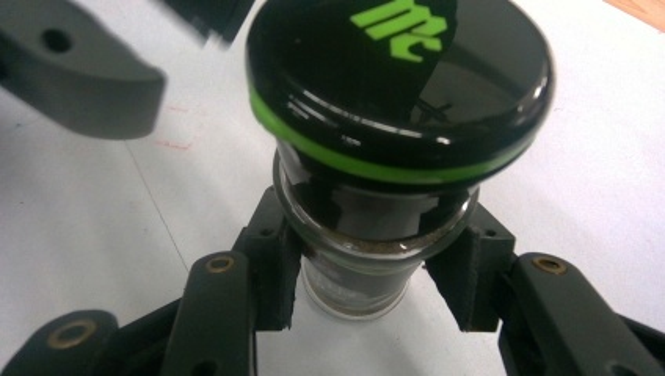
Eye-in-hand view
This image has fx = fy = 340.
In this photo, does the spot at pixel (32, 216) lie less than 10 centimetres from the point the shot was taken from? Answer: Nope.
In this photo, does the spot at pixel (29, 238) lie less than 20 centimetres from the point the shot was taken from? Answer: Yep.
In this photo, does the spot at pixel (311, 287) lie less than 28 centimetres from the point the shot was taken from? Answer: Yep.
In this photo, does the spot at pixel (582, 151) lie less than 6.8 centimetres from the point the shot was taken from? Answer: Nope.
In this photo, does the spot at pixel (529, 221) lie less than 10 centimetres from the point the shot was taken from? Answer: Nope.
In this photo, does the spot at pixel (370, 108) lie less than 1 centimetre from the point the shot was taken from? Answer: Nope.
